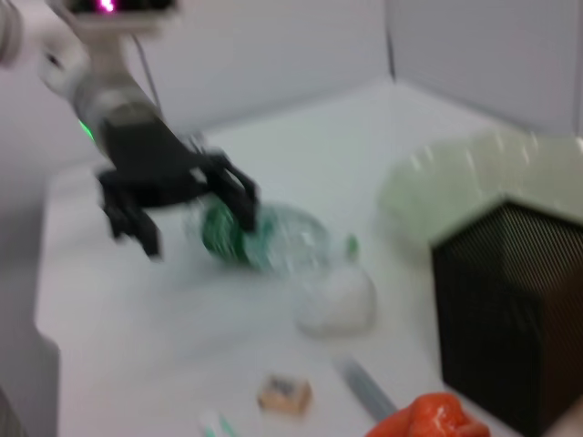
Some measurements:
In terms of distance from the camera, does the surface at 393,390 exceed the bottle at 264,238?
No
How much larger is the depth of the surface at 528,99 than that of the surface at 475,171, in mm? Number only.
121
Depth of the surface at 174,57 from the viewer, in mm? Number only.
862
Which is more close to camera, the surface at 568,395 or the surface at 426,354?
surface at 568,395
